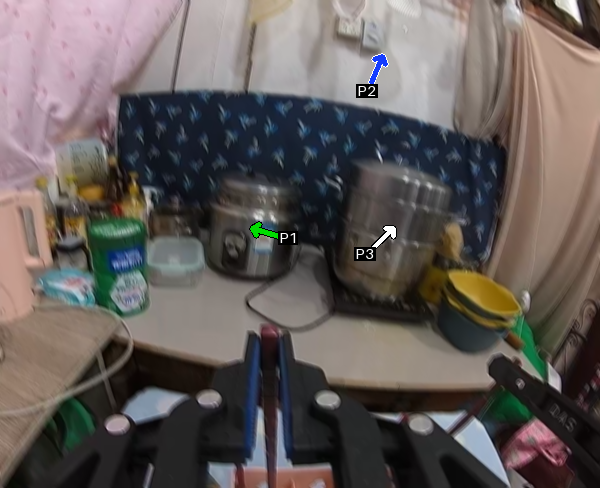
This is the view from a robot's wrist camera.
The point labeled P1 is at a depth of 73.2 centimetres.
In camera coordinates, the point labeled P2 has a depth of 93.9 centimetres.
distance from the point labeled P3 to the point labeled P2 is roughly 73.4 centimetres
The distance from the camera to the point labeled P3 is 65.2 centimetres.
